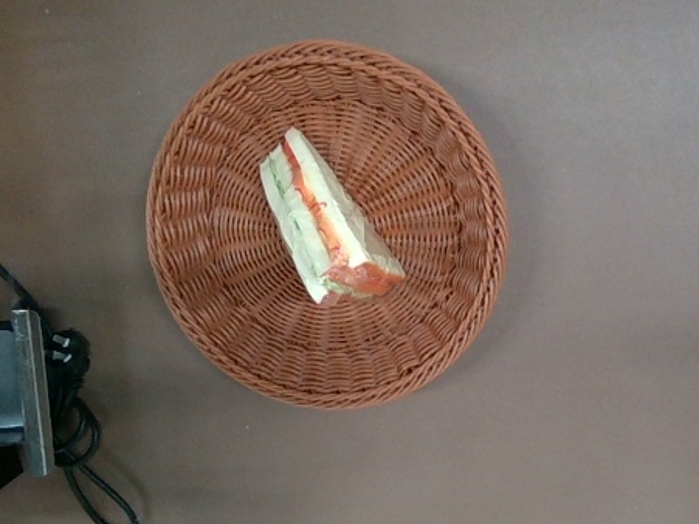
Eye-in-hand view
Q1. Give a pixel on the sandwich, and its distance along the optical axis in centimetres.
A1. (326, 224), 43 cm

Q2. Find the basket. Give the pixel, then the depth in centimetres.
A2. (425, 323), 54 cm

